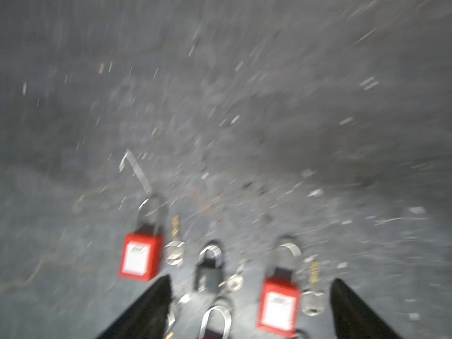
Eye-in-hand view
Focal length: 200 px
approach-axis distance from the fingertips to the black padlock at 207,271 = 9.8 cm
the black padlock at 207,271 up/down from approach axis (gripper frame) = down: 11.3 cm
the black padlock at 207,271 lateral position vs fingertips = left: 4.9 cm
